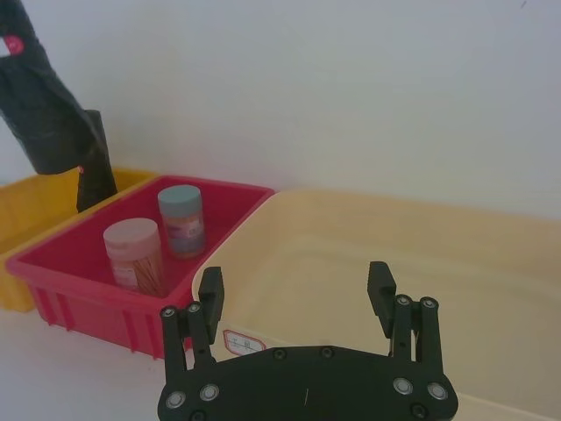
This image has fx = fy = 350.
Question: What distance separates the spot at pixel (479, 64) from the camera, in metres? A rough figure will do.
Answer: Estimated at 0.31 metres.

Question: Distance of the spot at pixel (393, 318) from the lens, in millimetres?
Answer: The spot at pixel (393, 318) sits about 143 millimetres away.

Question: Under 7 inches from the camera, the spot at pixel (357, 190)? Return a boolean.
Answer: False

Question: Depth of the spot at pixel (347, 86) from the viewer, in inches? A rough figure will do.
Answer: Estimated at 14 inches.

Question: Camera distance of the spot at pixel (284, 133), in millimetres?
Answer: It's 416 millimetres away.

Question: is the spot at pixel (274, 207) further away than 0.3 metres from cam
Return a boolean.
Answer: True

